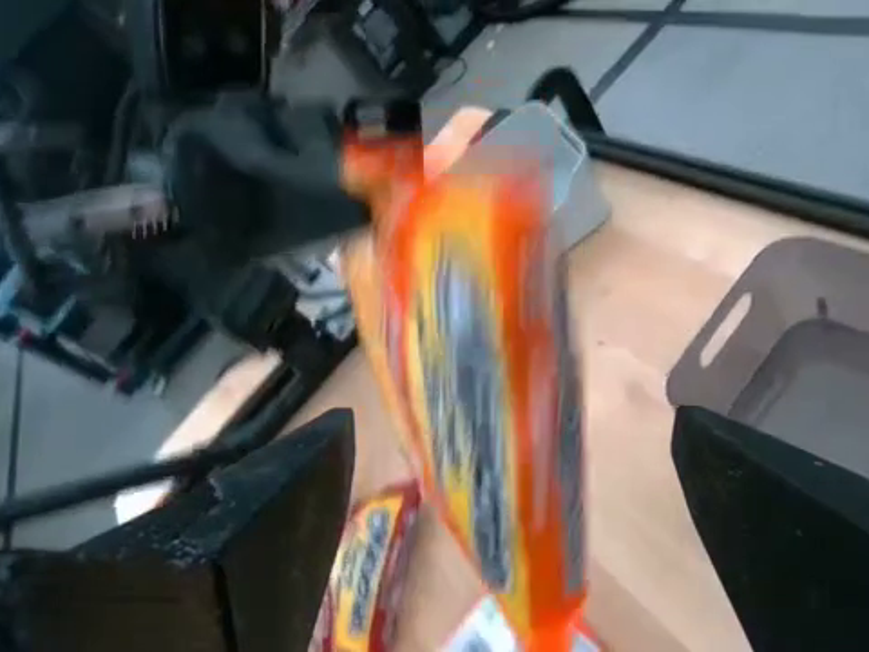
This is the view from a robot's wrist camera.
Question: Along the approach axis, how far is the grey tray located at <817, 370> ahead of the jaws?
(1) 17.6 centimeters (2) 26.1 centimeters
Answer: 2

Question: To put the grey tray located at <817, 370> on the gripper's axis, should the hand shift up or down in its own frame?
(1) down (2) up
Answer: 1

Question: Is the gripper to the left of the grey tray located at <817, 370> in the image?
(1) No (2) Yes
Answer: 2

